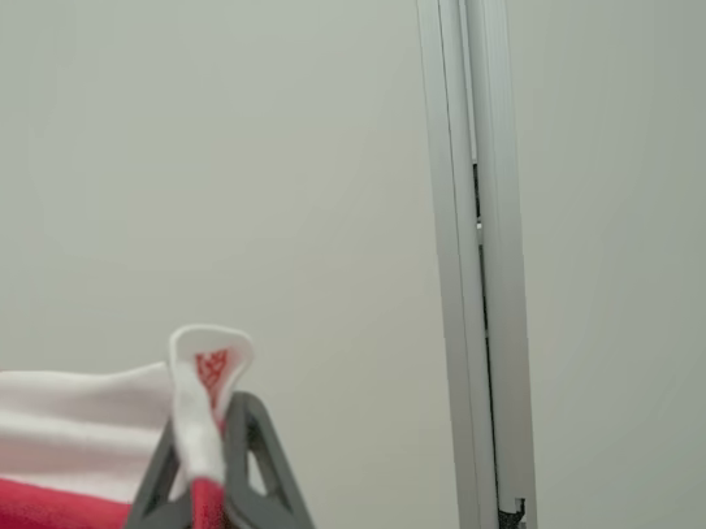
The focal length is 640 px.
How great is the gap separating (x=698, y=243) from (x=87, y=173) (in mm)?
597

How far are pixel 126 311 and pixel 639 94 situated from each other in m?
0.531

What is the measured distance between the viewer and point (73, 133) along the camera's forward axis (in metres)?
0.713

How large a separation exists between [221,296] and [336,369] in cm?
14.5

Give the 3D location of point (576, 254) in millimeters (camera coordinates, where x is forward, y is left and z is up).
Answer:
(621, -190, 6)

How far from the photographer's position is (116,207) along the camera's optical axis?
2.310 ft

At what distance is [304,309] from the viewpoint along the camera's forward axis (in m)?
0.664

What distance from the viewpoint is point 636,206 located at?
0.612m

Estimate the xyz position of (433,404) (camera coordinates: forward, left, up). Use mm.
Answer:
(640, -76, -137)

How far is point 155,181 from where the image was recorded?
27.37 inches

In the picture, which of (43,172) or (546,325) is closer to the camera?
(546,325)

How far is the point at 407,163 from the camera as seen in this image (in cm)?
64.7

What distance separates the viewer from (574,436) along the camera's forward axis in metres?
0.614

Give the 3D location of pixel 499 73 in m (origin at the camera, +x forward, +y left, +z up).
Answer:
(0.643, -0.125, 0.168)

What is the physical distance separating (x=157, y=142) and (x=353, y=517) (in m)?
0.452

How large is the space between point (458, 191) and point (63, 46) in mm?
464

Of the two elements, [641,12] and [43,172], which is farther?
[43,172]

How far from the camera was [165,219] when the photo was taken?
69.3cm

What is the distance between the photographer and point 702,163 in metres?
0.603

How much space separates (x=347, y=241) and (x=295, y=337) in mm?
111
